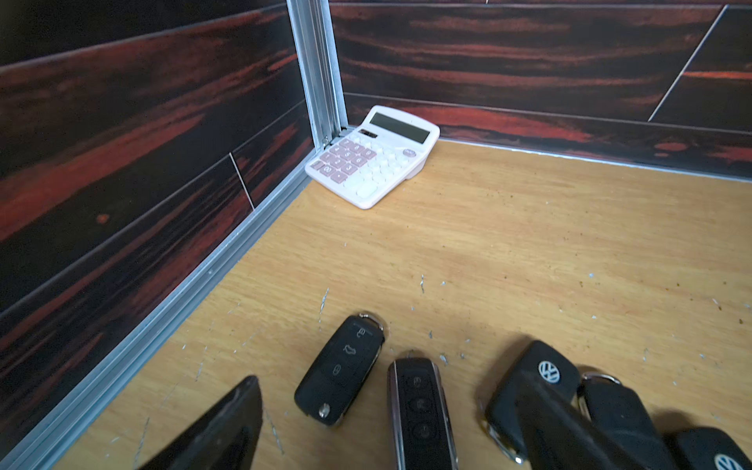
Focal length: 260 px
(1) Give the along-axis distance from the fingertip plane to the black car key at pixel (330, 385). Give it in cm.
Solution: Approx. 4.5 centimeters.
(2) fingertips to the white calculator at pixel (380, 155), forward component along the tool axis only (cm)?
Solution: Approx. 28.5 centimeters.
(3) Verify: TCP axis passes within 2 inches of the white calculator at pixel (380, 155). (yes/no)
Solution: Yes
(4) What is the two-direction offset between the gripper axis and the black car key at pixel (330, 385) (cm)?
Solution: Move the gripper 3.4 centimeters to the left and 6.4 centimeters down.
